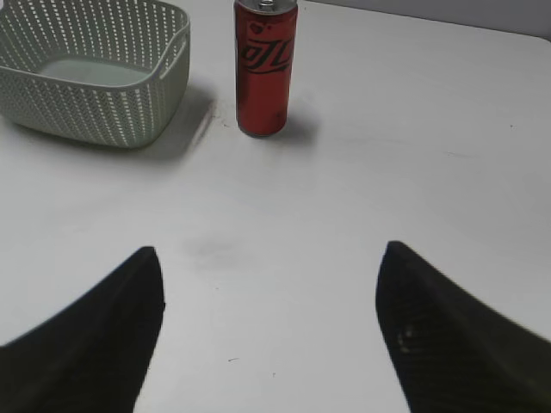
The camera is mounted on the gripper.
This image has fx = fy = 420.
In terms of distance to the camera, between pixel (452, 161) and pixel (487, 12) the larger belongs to pixel (487, 12).
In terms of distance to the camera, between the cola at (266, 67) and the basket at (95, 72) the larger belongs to the basket.
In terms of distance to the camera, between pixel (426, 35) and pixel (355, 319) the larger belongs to pixel (426, 35).
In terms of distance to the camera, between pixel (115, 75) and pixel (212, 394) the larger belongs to pixel (115, 75).
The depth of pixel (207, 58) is 52.9 cm.
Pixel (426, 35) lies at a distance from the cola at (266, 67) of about 31.8 cm.
